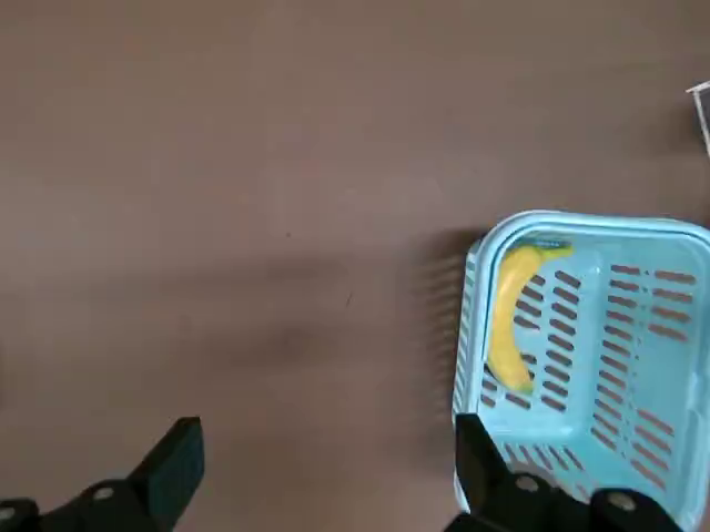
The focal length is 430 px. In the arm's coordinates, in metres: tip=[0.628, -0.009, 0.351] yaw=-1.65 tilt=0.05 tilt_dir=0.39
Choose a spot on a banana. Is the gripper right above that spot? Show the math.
Banana: pixel (505, 317)
Where the gripper would land: (356, 293)
Error right in the picture ~ 0.160 m
Error up in the picture ~ -0.022 m
Picture right, in the arm's axes = (cos(yaw), sin(yaw)) = (cos(-1.65), sin(-1.65)) = (-0.079, -0.997)
Picture up, in the arm's axes = (-sin(yaw), cos(yaw)) = (0.997, -0.079)
Move = error right * picture right + error up * picture up = 0.160 * (-0.079, -0.997) + (-0.022) * (0.997, -0.079) = (-0.035, -0.158) m
Target = tip + move = (0.628, -0.009) + (-0.035, -0.158) = (0.593, -0.167) m
Length of the move = sqrt((-0.035)**2 + (-0.158)**2) = 0.162 m
Lined up (within 0.02 m)? 0.162 >= 0.02, so no
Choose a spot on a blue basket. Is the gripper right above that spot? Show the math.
Blue basket: pixel (590, 344)
Where the gripper would land: (356, 293)
Error right in the picture ~ 0.266 m
Error up in the picture ~ -0.059 m
Picture right, in the arm's axes = (cos(yaw), sin(yaw)) = (cos(-1.65), sin(-1.65)) = (-0.079, -0.997)
Picture up, in the arm's axes = (-sin(yaw), cos(yaw)) = (0.997, -0.079)
Move = error right * picture right + error up * picture up = 0.266 * (-0.079, -0.997) + (-0.059) * (0.997, -0.079) = (-0.080, -0.261) m
Target = tip + move = (0.628, -0.009) + (-0.080, -0.261) = (0.548, -0.270) m
Length of the move = sqrt((-0.080)**2 + (-0.261)**2) = 0.273 m
Lined up (within 0.02 m)? 0.273 >= 0.02, so no
